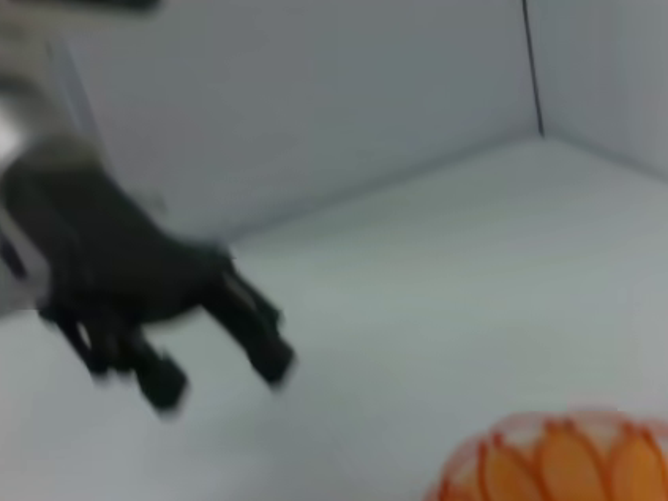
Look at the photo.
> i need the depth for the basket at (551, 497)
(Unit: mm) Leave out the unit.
389
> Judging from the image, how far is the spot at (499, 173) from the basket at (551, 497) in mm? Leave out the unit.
472
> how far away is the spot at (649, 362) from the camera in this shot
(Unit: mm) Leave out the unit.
519
